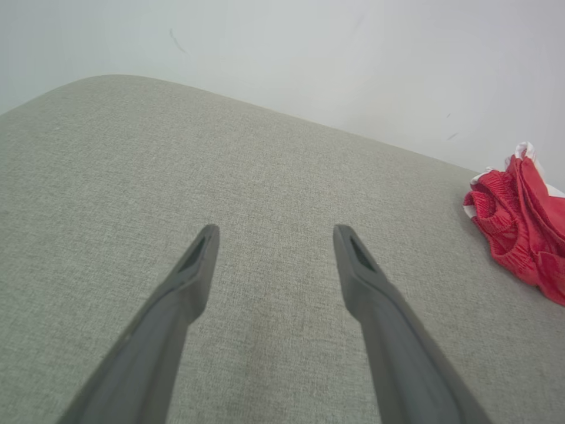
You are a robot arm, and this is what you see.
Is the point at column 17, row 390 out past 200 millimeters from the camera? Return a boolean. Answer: False
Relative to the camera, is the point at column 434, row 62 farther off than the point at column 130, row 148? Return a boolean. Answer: True
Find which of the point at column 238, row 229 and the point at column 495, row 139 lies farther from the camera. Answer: The point at column 495, row 139
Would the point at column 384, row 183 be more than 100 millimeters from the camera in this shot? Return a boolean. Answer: True
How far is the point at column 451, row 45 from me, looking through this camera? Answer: 476 millimeters
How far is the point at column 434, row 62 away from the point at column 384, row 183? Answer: 340 millimeters
